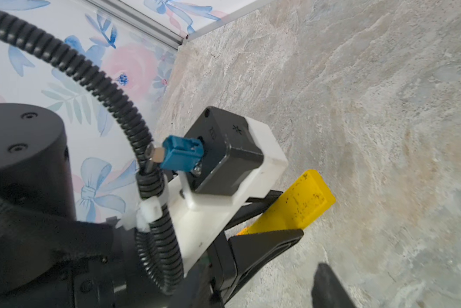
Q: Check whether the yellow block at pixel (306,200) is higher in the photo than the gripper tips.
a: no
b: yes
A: b
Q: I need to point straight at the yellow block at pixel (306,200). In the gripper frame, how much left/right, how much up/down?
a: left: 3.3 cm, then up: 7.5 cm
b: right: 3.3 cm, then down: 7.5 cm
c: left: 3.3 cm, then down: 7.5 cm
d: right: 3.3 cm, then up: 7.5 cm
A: b
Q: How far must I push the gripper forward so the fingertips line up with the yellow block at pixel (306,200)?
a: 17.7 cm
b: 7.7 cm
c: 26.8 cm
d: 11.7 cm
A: d
